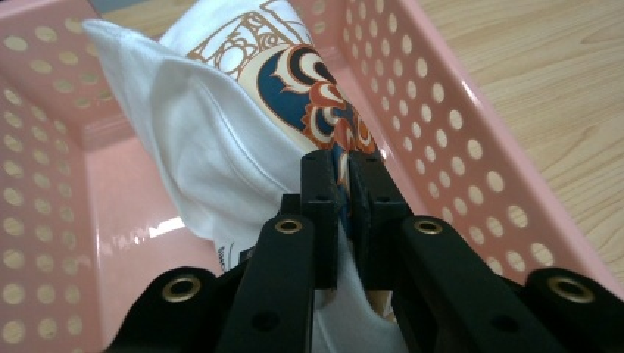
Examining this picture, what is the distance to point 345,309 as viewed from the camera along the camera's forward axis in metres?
0.09

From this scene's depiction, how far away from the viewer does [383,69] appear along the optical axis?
181 mm

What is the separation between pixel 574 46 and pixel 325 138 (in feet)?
0.78

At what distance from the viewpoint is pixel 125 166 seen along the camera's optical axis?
0.681ft

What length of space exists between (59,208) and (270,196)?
0.13 m

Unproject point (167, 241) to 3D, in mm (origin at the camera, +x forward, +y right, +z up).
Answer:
(188, -85, -39)

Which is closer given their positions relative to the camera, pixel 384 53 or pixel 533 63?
pixel 384 53

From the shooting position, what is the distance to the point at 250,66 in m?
0.14

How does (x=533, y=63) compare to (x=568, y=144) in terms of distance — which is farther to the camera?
(x=533, y=63)

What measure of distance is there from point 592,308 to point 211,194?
135 mm

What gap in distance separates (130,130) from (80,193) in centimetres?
5.1

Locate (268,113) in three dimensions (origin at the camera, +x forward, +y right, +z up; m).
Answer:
(0.123, -0.016, 0.024)

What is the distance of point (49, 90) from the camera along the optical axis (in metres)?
0.19

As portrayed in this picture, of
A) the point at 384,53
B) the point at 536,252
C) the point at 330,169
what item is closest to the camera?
the point at 330,169

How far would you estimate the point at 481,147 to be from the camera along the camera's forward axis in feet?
0.41

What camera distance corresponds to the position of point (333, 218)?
0.266 feet

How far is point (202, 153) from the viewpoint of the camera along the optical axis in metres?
0.14

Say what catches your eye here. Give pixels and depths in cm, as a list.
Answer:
- pink basket (471, 147): 13.1 cm
